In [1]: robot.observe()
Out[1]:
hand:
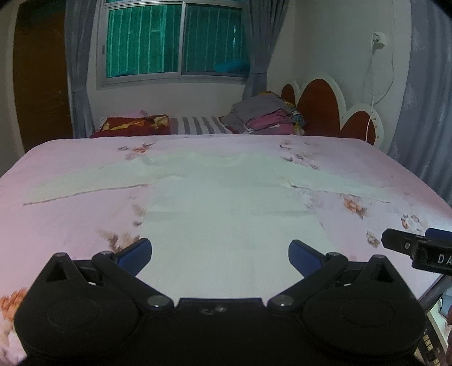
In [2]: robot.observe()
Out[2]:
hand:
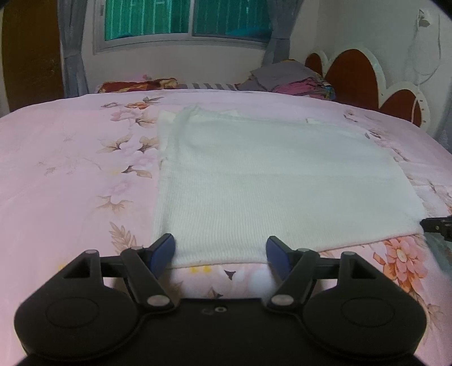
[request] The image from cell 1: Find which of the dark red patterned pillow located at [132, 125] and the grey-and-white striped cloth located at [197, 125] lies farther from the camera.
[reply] grey-and-white striped cloth
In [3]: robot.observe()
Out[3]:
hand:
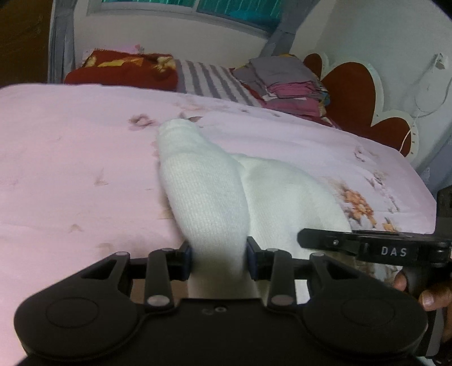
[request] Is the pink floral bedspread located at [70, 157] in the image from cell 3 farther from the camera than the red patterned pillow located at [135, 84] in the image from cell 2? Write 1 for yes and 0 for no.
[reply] 0
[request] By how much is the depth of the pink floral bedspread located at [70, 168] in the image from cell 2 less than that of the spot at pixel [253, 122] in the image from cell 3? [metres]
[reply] 0.24
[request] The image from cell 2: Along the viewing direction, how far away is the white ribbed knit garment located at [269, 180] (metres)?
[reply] 0.21
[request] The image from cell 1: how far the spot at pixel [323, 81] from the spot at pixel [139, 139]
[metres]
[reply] 1.50
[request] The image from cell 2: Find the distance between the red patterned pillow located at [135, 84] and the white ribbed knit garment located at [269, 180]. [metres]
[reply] 1.36
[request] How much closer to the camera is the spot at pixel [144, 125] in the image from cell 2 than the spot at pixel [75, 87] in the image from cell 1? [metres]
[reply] 1.16
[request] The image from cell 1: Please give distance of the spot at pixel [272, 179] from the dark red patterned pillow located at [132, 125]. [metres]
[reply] 1.26
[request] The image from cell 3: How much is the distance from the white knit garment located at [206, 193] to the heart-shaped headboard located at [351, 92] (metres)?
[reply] 1.62
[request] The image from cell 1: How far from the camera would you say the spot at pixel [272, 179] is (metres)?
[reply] 0.56
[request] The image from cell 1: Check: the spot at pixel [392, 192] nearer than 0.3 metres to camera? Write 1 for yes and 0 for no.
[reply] 0
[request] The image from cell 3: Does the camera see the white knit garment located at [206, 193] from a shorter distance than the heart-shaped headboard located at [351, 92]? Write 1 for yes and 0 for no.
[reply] 1
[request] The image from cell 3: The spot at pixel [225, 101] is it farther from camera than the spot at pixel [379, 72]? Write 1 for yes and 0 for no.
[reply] 0
